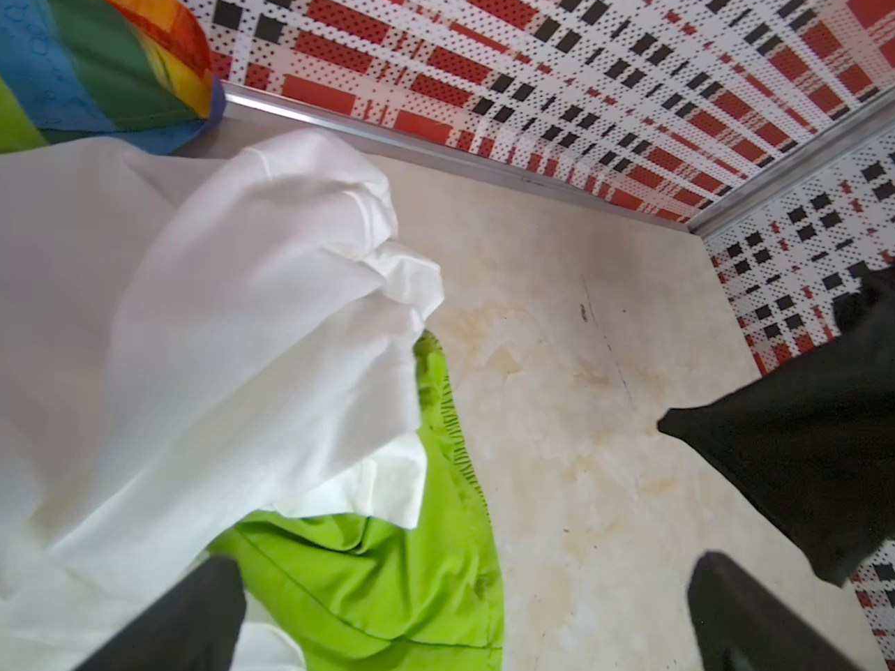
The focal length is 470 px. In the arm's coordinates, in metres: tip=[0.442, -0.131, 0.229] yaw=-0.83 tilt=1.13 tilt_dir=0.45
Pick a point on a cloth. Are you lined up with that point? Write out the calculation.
Cloth: pixel (384, 599)
Going straight down, the gripper lands at: (276, 620)
Error right in the picture ≈ 0.055 m
Error up in the picture ≈ 0.010 m
Picture right, in the arm's axes = (cos(yaw), sin(yaw)) = (cos(-0.83), sin(-0.83)) = (0.675, -0.738)
Picture up, in the arm's axes = (-sin(yaw), cos(yaw)) = (0.738, 0.675)
Move = error right × picture right + error up × picture up = 0.055 × (0.675, -0.738) + 0.010 × (0.738, 0.675) = (0.045, -0.034) m
Goal = tip + move = (0.442, -0.131) + (0.045, -0.034) = (0.487, -0.165) m
Length of the move = √(0.045² + (-0.034)²) = 0.056 m
Lined up (within 0.02 m)? 0.056 ≥ 0.02, so no
